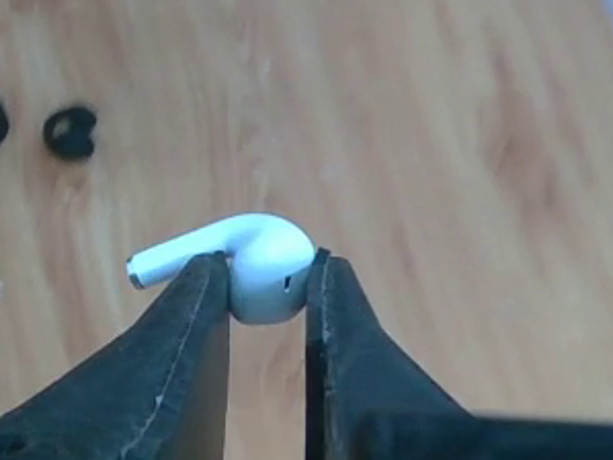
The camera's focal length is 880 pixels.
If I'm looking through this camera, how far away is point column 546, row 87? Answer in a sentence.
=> The scene depth at point column 546, row 87 is 56.5 centimetres.
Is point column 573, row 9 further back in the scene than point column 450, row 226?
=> yes
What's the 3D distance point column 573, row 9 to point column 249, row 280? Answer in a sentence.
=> Taking depth into account, point column 573, row 9 and point column 249, row 280 are 53.7 centimetres apart.
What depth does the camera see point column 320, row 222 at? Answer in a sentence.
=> The distance from the camera to point column 320, row 222 comes out to 43.7 centimetres.
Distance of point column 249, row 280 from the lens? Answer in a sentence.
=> From the look of it, point column 249, row 280 is 13.7 centimetres from the camera.
